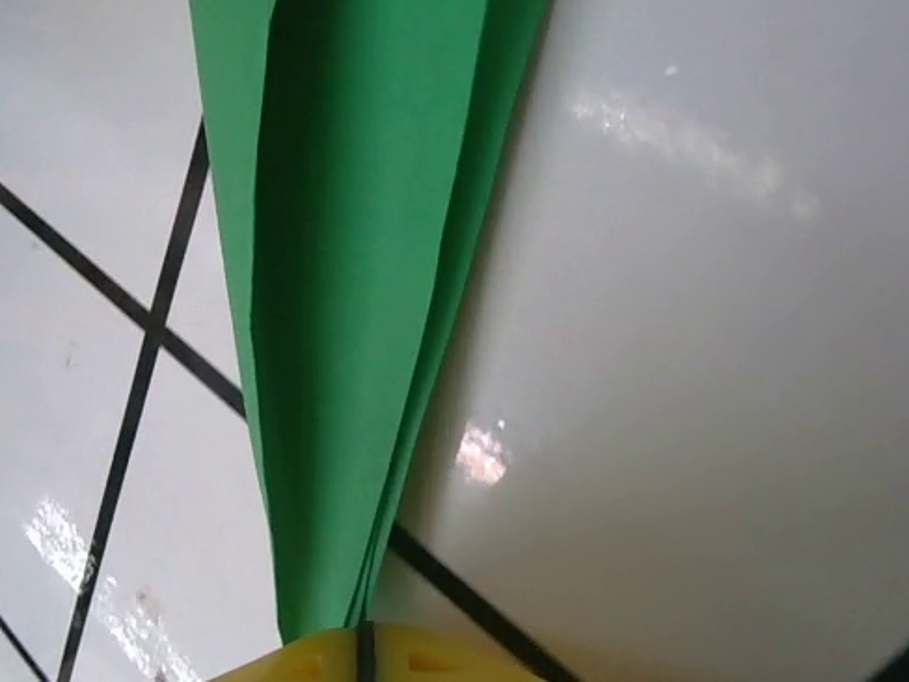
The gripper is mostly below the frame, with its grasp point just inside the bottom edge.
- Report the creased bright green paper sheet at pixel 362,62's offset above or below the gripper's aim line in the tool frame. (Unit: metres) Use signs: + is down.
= -0.069
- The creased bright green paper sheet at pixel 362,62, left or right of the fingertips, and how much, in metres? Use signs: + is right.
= -0.001
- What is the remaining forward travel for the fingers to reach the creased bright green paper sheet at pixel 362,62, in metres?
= 0.021
